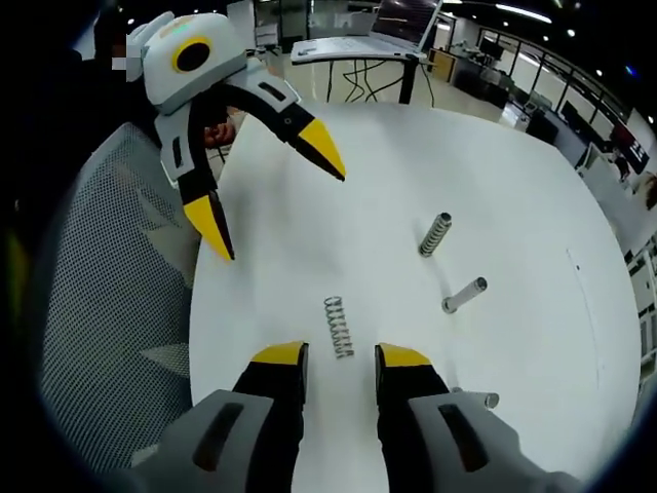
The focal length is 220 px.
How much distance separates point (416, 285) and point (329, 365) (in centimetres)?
11.0

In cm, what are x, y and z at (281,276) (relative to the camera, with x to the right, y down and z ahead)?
(-5.2, 2.5, 20.3)

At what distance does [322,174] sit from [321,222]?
83mm

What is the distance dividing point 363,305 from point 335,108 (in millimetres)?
415

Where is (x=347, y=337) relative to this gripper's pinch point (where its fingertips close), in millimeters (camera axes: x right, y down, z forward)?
(5, 11, 49)

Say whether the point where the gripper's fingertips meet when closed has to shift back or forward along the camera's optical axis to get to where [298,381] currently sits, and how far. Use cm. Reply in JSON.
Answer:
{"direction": "back", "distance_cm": 5.3}

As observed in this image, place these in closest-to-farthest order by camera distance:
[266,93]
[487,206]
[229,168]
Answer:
[266,93] → [487,206] → [229,168]

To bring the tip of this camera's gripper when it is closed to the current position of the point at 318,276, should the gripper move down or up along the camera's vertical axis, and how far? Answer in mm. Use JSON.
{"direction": "up", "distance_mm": 38}

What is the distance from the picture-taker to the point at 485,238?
0.751 feet

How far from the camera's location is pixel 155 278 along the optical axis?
0.175m

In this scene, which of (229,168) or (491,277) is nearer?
(491,277)

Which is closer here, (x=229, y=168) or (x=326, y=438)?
(x=326, y=438)

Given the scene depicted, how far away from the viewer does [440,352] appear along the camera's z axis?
165 millimetres

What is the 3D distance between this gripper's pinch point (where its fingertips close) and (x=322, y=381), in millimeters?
56

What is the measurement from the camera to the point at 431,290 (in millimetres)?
197

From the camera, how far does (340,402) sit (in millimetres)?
146

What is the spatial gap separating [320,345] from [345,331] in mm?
24

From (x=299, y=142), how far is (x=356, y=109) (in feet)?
1.148

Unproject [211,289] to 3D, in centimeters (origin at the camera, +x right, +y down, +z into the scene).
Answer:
(-12.7, 3.9, 19.5)

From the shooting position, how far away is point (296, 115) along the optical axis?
0.435 ft

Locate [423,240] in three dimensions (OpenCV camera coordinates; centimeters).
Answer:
(8.8, -1.0, 20.9)

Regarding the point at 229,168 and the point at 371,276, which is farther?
the point at 229,168

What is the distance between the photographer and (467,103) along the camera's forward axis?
254.6cm

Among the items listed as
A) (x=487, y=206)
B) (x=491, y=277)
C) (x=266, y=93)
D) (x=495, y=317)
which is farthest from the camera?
(x=487, y=206)

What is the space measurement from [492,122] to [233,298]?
769mm

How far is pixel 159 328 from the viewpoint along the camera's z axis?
0.538 feet

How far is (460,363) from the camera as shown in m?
0.158
